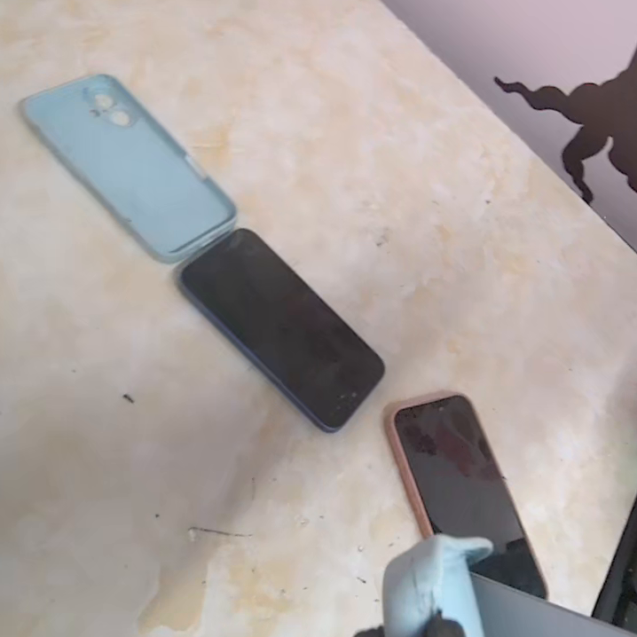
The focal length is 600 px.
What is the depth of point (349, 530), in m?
0.375
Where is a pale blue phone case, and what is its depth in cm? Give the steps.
Pixel: (99, 130)
Edges: (57, 87), (207, 242)
Size in the image = sqrt((207 - 57)^2 + (242 - 87)^2) = 216 px
True size ≈ 15.6 cm
Depth = focal length * true size / size in the image = 600 * 15.6 / 216 = 43.3 cm
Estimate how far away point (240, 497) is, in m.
0.355
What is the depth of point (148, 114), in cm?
45.4
